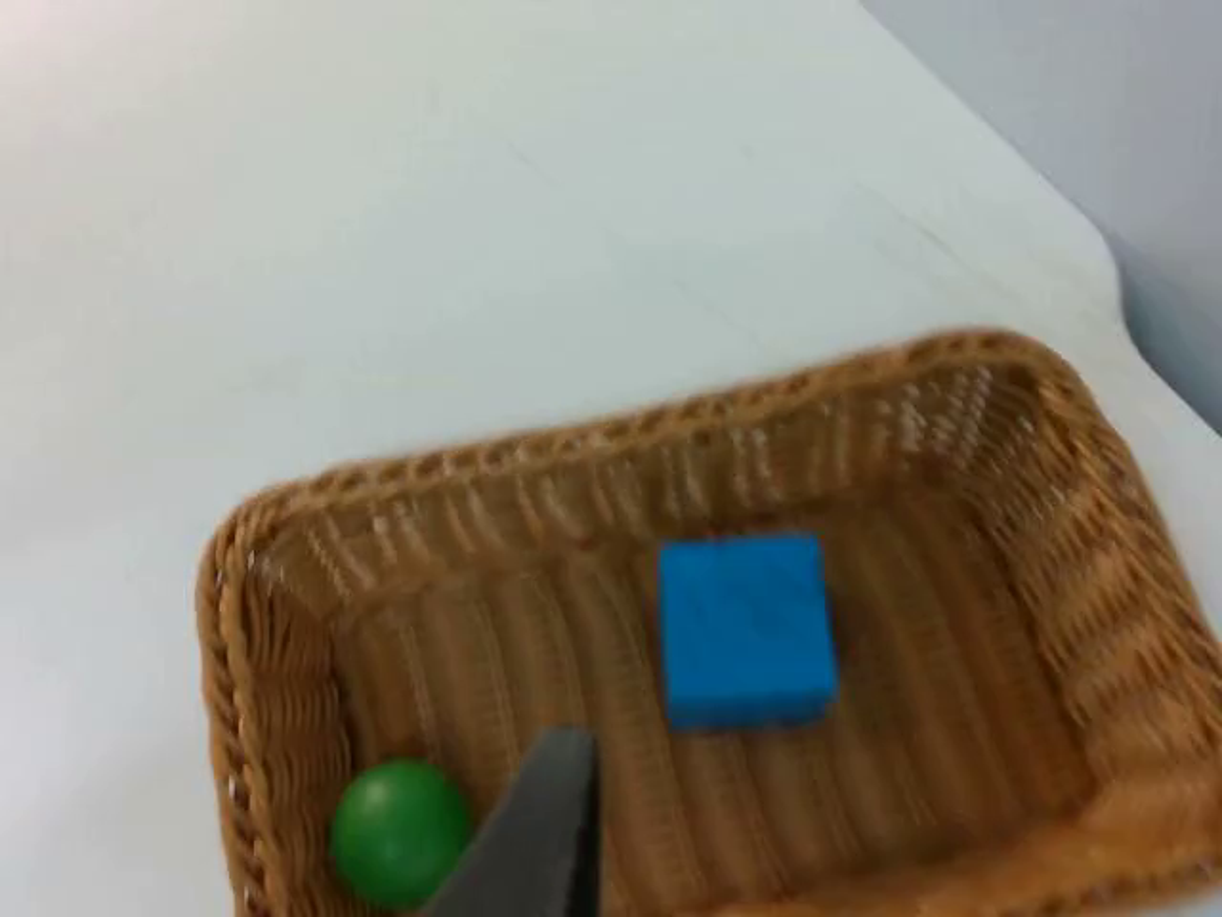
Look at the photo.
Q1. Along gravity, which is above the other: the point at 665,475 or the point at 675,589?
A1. the point at 675,589

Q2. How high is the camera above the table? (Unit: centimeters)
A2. about 41.7 cm

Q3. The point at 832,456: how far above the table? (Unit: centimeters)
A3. about 2.4 cm

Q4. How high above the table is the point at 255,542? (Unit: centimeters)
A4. about 6.3 cm

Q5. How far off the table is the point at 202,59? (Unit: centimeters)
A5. about 0.0 cm

